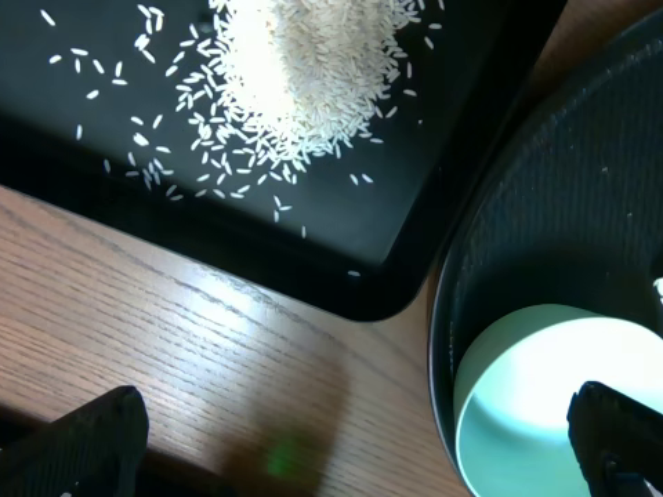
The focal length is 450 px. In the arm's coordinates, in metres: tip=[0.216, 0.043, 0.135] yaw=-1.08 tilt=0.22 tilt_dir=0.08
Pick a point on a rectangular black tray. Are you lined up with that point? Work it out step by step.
Rectangular black tray: at (2, 104)
Going straight down, the gripper lands at: (333, 242)
Error right in the image: about -0.155 m
Error up in the image: about 0.068 m
Image right, in the arm's axes = (cos(yaw), sin(yaw)) = (cos(-1.08), sin(-1.08)) = (0.471, -0.882)
Image up, in the arm's axes = (-sin(yaw), cos(yaw)) = (0.882, 0.471)
Move = error right * image right + error up * image up = -0.155 * (0.471, -0.882) + 0.068 * (0.882, 0.471) = (-0.013, 0.169) m
Goal = tip + move = (0.216, 0.043) + (-0.013, 0.169) = (0.203, 0.212) m
Length of the move = sqrt((-0.013)^2 + 0.169^2) = 0.169 m
Lined up (within 0.02 m)? 0.169 >= 0.02, so no
